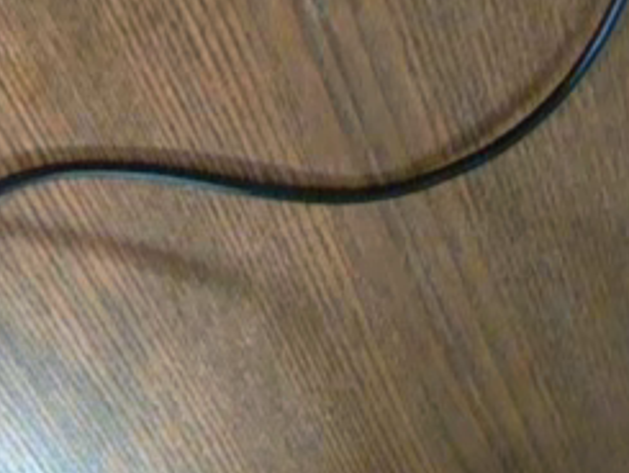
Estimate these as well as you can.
Operator: Next, the distance between the spot at pixel (373, 37) and the spot at pixel (296, 250). Report lengths in cm.
Robot: I'd say 5.3 cm.
Operator: Next, the distance between the spot at pixel (591, 101) and the spot at pixel (50, 397). Report lengths in cm.
Robot: I'd say 15.0 cm.
Operator: Next, the distance between the spot at pixel (137, 469) and the spot at pixel (52, 217). Report lengths in cm.
Robot: I'd say 7.0 cm.
